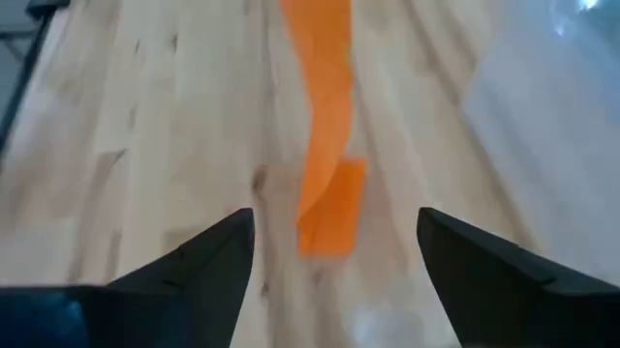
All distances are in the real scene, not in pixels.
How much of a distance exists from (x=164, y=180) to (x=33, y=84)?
24.2cm

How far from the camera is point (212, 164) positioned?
0.336 metres

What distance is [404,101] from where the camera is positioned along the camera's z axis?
0.376 m

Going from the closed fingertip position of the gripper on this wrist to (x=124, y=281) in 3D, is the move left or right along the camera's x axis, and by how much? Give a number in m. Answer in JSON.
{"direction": "left", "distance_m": 0.046}

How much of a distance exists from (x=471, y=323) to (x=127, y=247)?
11.59 inches

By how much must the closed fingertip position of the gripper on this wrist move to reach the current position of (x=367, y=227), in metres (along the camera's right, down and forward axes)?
(0.046, 0.034, 0.189)

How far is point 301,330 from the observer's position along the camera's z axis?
254 mm

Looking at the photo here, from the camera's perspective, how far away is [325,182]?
0.323 m

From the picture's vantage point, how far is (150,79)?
15.63 inches

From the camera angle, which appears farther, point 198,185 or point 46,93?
point 46,93

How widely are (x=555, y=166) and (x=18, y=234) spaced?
1.790 feet

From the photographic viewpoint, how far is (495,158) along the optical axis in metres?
0.336

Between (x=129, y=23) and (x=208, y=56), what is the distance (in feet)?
0.471

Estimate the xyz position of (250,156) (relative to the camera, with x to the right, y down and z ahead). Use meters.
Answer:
(-0.063, -0.017, 0.341)

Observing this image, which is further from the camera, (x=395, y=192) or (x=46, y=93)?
(x=46, y=93)

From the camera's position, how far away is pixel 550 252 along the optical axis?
28.3 cm

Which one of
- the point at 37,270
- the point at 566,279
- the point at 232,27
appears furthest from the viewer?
the point at 232,27

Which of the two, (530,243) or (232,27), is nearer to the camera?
(530,243)

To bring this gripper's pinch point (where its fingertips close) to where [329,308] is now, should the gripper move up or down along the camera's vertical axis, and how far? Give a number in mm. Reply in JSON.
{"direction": "down", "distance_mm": 96}

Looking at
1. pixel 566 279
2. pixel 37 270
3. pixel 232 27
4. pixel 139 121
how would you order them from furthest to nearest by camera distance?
pixel 232 27 > pixel 139 121 > pixel 37 270 > pixel 566 279

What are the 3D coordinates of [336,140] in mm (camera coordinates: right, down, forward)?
(31, -35, 349)

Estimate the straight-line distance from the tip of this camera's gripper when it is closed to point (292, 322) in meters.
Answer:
0.183

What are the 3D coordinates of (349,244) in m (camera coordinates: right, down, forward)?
(0.038, 0.067, 0.290)

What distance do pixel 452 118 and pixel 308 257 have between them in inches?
9.15

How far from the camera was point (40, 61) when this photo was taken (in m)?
0.414

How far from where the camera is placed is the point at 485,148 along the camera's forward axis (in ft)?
1.123

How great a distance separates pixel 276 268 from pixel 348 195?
3.90 inches
